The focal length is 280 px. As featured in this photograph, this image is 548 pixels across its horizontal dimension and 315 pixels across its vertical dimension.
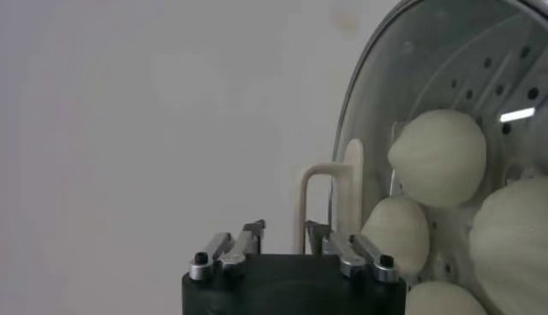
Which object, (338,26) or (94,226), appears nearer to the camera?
(94,226)

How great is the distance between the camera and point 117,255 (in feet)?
1.652

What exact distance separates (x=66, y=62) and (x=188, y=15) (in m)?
0.247

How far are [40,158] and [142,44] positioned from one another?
28.1cm

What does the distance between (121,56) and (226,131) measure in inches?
9.74

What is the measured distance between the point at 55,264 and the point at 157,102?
1.125ft

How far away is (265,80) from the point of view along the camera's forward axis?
21.07 inches

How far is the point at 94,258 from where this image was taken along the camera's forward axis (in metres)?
0.502

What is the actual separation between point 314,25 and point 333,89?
0.438ft

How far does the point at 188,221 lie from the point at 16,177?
1.057 ft

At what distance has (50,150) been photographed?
1.686ft

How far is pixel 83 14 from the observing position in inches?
21.09

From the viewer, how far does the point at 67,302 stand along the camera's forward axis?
493 millimetres

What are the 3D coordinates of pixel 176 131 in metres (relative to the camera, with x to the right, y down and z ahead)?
(-0.184, -0.051, 0.526)

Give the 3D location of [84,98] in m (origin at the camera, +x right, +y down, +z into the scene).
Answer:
(-0.358, -0.112, 0.523)

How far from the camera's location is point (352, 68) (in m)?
0.546

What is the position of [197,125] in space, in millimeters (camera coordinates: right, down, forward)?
(-146, -62, 527)

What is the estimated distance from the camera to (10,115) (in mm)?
514

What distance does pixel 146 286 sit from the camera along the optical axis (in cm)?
50.0
